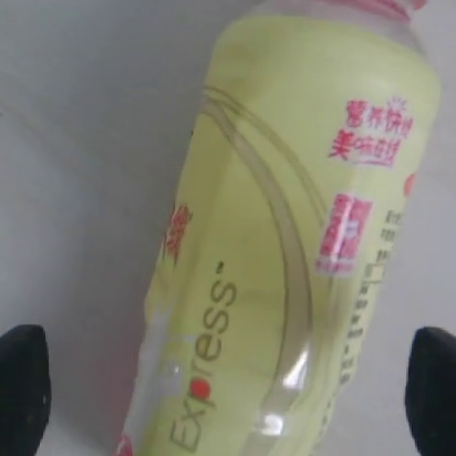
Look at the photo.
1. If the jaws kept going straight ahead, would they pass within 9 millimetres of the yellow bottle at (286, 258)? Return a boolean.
false
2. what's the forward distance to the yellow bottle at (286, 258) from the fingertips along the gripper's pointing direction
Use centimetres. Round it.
2 centimetres
